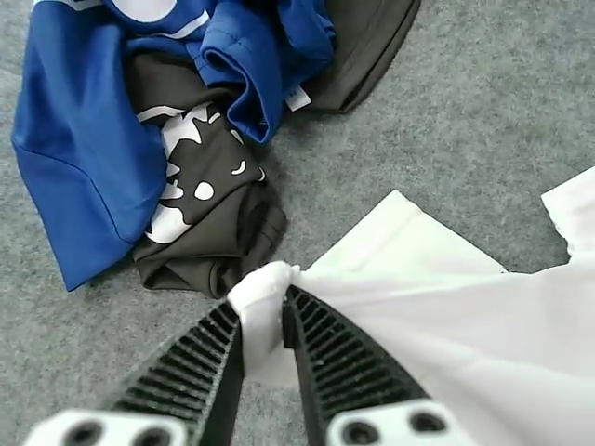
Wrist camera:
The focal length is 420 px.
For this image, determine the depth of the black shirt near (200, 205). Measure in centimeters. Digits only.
23.2
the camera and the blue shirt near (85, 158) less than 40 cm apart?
Yes
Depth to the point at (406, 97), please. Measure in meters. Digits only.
0.260
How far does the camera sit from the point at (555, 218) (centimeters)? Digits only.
22.3
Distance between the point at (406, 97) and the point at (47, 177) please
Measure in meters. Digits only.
0.220
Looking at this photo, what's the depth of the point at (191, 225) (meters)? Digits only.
0.236
